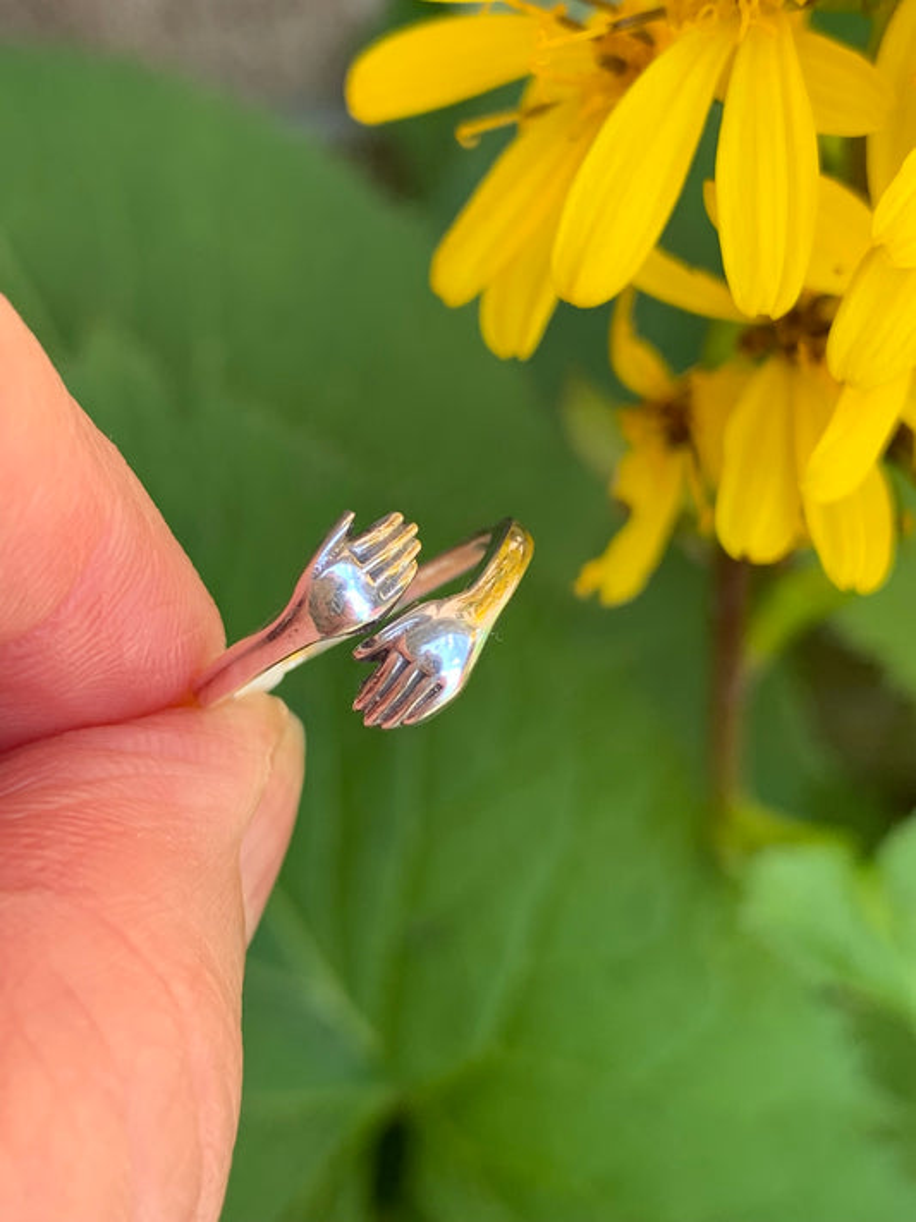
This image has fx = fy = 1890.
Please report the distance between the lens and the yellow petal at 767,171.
approximately 13.9 cm

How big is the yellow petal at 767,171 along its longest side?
approximately 2.2 cm

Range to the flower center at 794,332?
approximately 15.3 cm

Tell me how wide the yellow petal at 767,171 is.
approximately 0.7 cm

